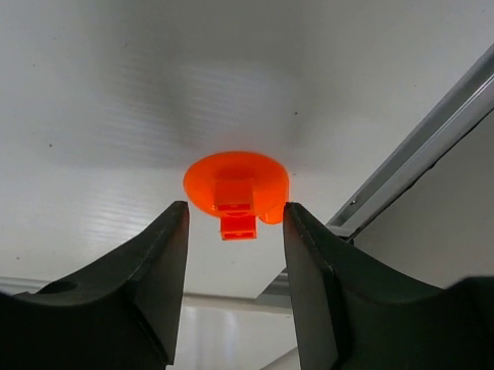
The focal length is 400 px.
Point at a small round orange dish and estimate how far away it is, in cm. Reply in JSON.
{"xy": [236, 187], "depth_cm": 16.3}
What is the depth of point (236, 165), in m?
0.17
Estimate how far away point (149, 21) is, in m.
0.12
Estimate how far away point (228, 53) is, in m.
0.12
